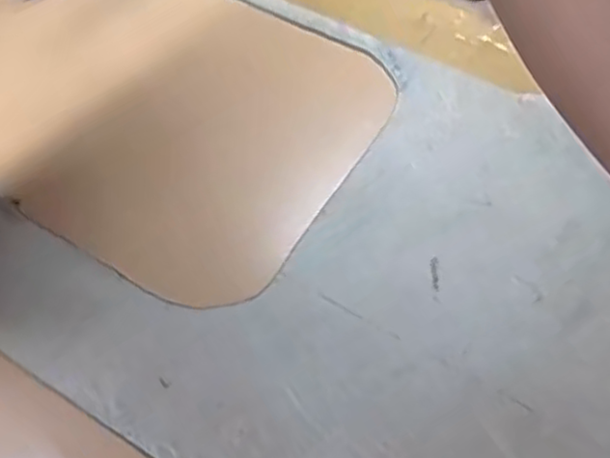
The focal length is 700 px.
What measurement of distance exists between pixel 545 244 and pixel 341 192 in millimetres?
154

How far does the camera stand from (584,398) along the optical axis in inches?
17.58

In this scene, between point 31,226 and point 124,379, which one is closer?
point 124,379

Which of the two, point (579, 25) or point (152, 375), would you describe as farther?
point (152, 375)

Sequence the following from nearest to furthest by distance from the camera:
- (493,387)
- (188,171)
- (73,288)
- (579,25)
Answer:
(579,25), (493,387), (73,288), (188,171)

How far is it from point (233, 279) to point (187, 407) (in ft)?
0.32

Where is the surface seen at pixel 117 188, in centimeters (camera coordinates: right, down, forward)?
(-14.9, -3.2, 55.6)

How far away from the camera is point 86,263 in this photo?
51.7cm

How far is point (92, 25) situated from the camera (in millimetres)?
654

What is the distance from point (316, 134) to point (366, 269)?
0.429 ft

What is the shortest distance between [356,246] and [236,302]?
0.316 ft

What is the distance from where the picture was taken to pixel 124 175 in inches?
22.18

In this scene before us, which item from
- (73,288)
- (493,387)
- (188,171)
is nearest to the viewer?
(493,387)

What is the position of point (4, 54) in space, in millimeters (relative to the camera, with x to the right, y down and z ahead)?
(-278, -161, 648)

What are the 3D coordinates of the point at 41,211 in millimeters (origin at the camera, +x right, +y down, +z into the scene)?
(-206, -13, 545)

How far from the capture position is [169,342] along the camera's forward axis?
1.584 feet

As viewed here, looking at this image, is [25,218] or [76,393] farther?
[25,218]

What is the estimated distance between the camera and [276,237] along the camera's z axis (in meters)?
0.52

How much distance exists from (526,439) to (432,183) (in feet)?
0.66

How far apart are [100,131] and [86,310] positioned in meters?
0.17

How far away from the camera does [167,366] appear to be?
475 millimetres

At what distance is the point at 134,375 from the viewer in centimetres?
47.2

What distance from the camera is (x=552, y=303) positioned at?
481mm
